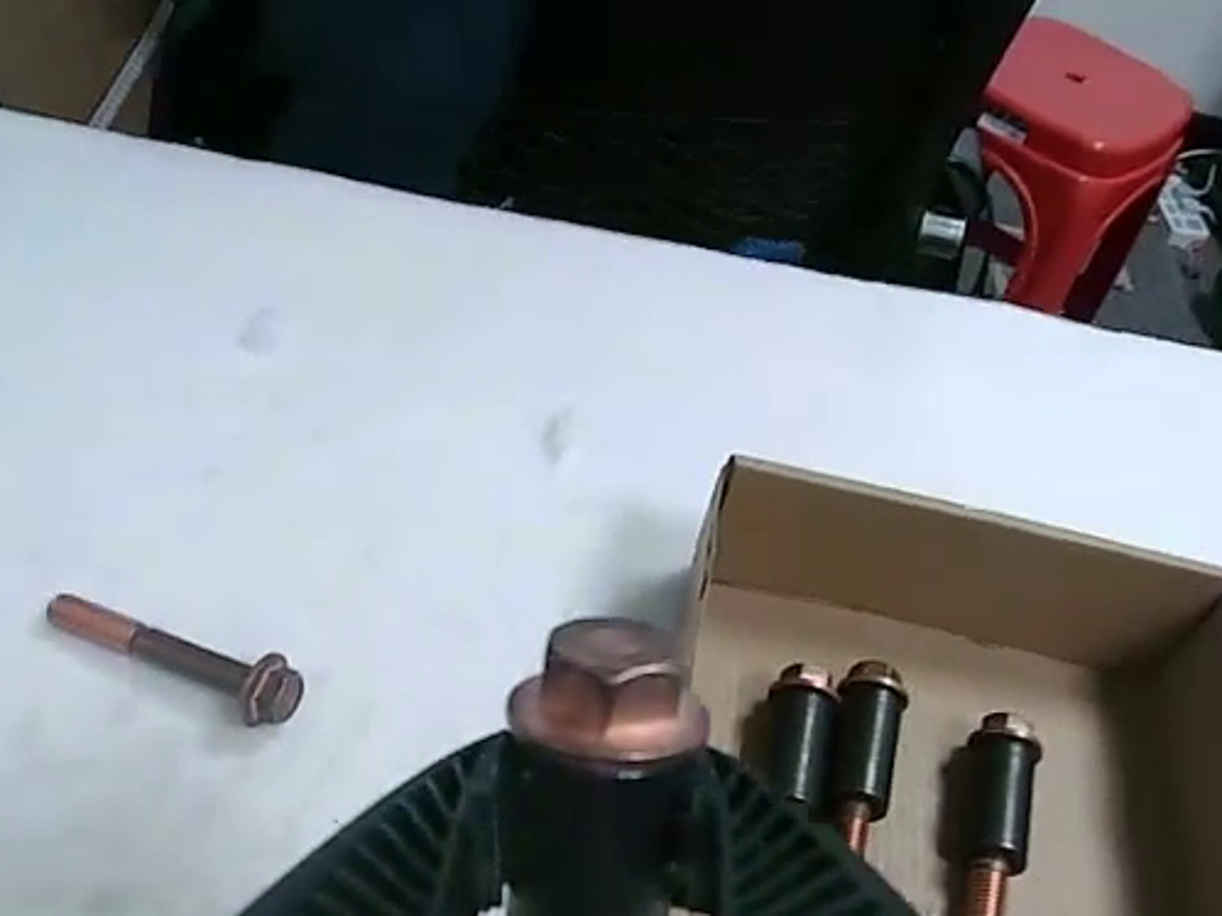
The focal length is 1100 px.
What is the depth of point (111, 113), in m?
1.072
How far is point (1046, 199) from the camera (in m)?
1.039
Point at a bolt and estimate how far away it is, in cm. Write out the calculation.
Location: (265, 687)
Endpoints: (77, 636), (299, 699)
Apparent size = √((299 - 77)² + (699 - 636)²) = 231 px
Real size ≈ 6.1 cm
Distance = focal length × real size / apparent size = 1100 × 6.1 / 231 = 29.0 cm
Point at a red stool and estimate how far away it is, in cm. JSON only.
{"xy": [1083, 123], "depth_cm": 102.4}
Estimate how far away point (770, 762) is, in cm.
28.1
